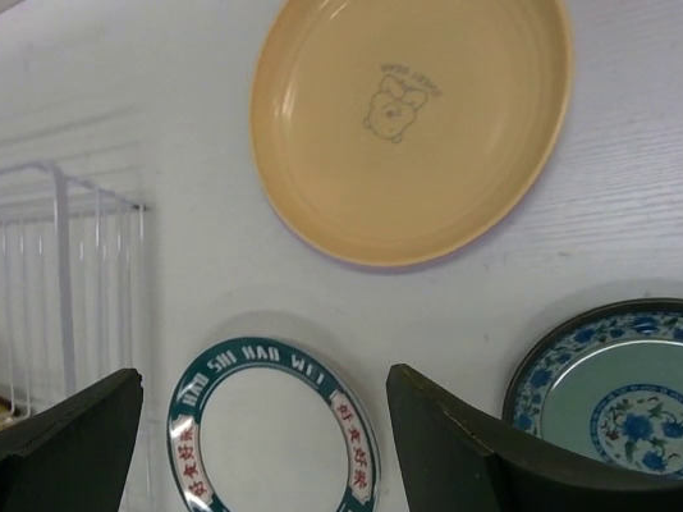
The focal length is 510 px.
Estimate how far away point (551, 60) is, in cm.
27.1
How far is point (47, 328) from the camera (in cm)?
52.6
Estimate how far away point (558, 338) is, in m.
0.281
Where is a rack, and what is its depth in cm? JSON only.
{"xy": [21, 259], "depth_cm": 54.0}
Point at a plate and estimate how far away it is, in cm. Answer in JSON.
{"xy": [408, 115], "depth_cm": 32.0}
